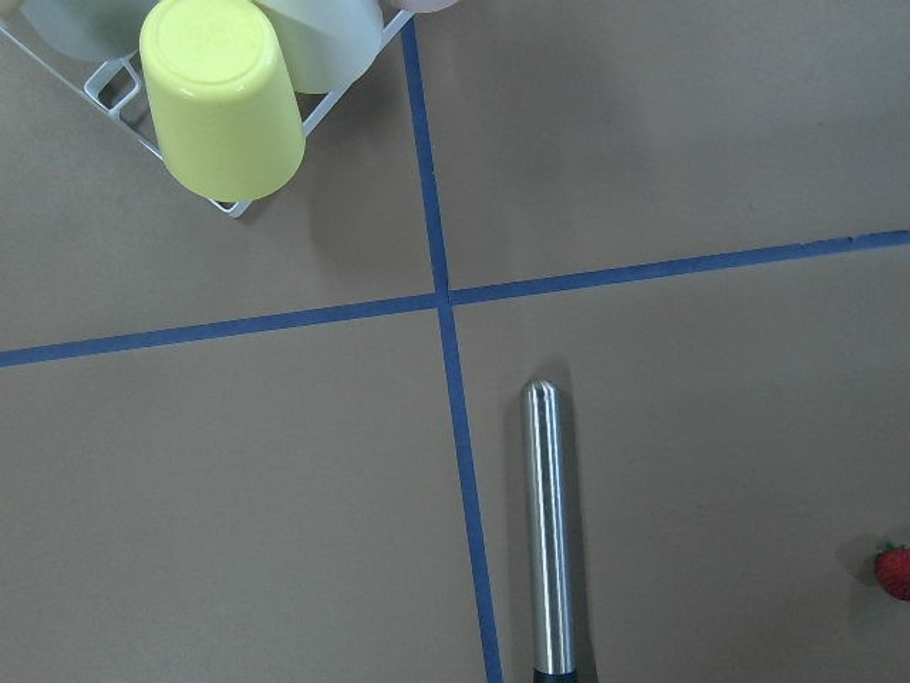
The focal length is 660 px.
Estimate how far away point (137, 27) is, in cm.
35.6
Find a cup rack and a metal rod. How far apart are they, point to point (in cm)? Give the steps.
Cup rack: pixel (118, 77), depth ≈ 44.0 cm
Metal rod: pixel (555, 650), depth ≈ 39.3 cm
Difference in the image plane ≈ 45.9 cm
Depth difference = 44.0 − 39.3 = 4.7 cm
Straight-line distance = √(difference in the image plane² + depth difference²) = √(45.9² + 4.7²) = 46.1 cm
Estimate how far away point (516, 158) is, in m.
0.435
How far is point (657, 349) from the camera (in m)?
0.424
